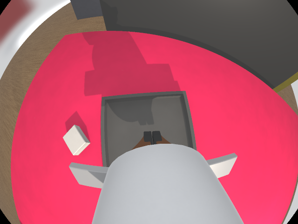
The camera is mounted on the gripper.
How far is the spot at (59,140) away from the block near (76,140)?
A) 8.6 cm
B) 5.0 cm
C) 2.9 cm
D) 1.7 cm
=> B
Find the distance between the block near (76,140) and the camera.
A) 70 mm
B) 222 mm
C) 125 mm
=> C
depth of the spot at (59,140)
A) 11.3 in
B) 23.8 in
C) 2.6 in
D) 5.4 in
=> D
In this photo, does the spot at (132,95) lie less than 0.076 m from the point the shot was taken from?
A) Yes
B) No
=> B
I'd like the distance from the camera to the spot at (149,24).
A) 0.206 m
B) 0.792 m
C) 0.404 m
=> C
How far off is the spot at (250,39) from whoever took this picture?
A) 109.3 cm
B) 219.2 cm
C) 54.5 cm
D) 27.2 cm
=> D
